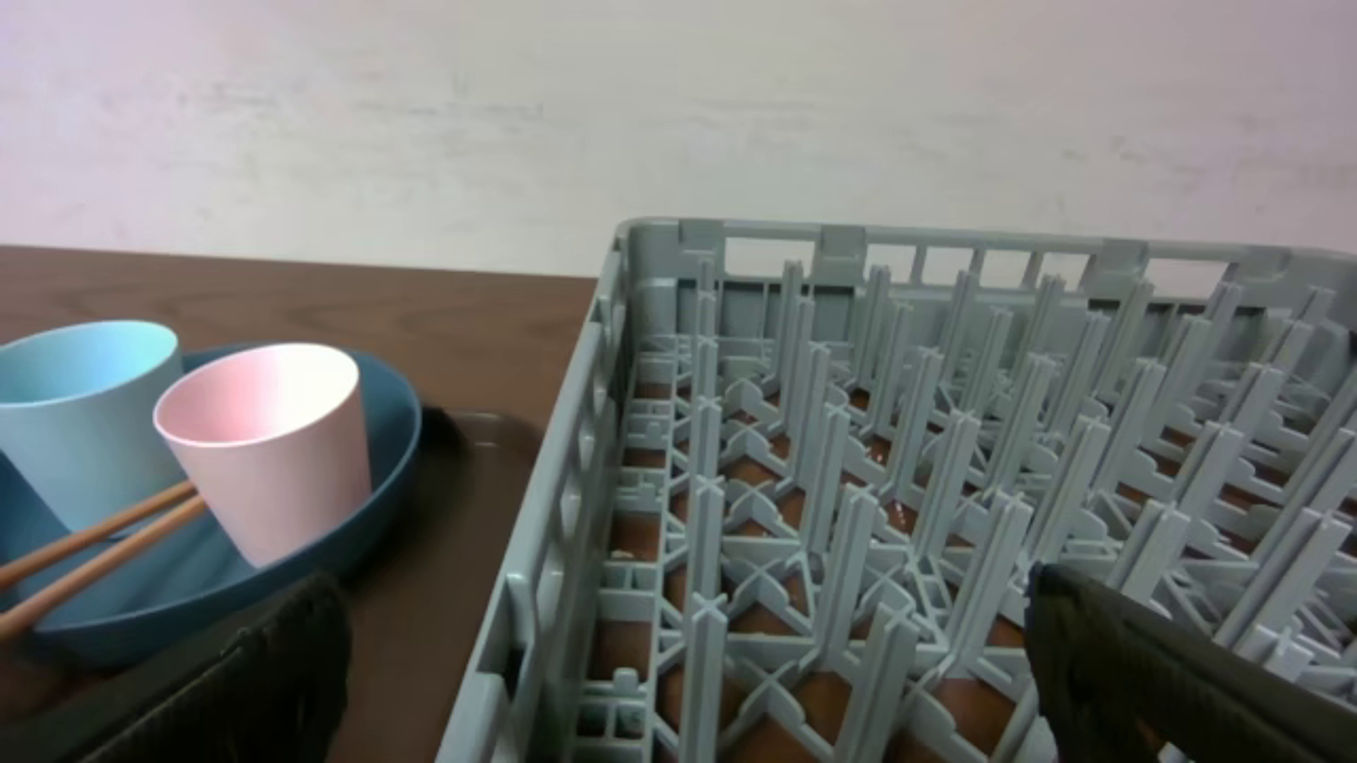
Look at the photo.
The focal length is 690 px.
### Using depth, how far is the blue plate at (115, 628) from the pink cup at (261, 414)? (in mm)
around 103mm

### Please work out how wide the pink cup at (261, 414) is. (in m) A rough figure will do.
around 0.07m

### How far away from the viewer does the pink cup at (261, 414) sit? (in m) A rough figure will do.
around 0.31m

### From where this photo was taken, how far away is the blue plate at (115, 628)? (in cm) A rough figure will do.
around 23cm

